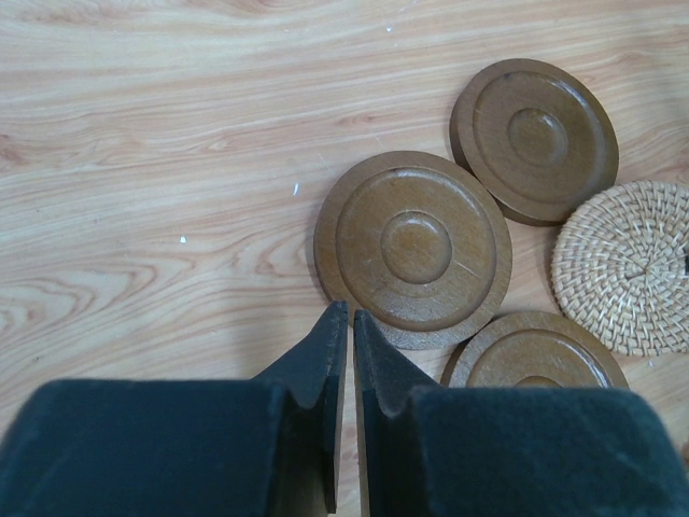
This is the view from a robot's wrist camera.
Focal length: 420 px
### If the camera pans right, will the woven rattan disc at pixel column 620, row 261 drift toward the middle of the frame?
yes

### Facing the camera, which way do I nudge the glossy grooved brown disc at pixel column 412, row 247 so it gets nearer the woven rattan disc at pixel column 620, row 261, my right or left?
left

